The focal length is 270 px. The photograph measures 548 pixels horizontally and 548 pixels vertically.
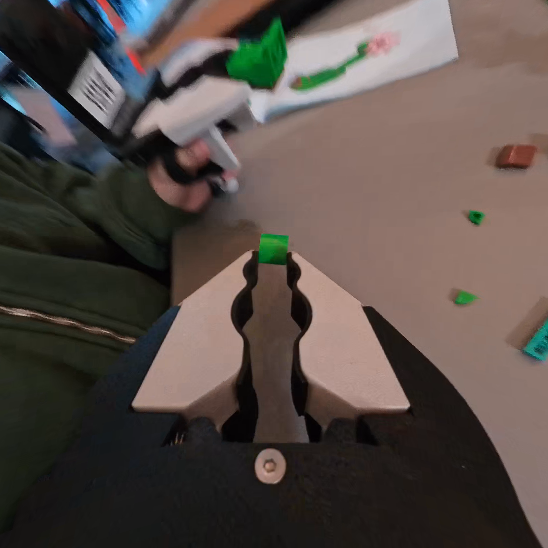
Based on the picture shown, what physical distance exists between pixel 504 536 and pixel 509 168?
0.694 ft

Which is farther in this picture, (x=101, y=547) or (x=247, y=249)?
(x=247, y=249)

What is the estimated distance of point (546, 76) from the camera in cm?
19.9

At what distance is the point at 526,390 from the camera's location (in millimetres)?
129

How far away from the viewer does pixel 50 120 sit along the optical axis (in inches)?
98.94

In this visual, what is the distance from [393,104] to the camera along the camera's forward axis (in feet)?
0.822

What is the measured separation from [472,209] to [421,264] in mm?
50

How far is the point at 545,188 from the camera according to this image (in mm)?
166

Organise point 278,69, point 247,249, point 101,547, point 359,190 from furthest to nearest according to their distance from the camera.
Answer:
point 247,249 → point 359,190 → point 278,69 → point 101,547

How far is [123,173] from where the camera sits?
270 millimetres

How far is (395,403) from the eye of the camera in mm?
64

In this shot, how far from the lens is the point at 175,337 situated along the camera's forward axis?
83mm

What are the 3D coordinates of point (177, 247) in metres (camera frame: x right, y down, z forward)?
(-0.104, -0.028, 0.291)

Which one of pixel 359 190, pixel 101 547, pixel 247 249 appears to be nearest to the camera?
pixel 101 547

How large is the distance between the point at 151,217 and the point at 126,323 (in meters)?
0.108

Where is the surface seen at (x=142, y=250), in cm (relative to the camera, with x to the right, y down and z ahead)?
(-13.6, -2.4, 27.8)

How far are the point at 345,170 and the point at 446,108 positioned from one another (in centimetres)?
9.0

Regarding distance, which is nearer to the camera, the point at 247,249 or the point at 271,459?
the point at 271,459

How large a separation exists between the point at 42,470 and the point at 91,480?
0.165 metres

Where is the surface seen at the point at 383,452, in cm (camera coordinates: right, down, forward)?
(2.1, 3.4, 5.1)

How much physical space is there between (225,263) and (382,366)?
0.639 feet

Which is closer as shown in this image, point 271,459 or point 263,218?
point 271,459

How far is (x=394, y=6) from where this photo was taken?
0.319m
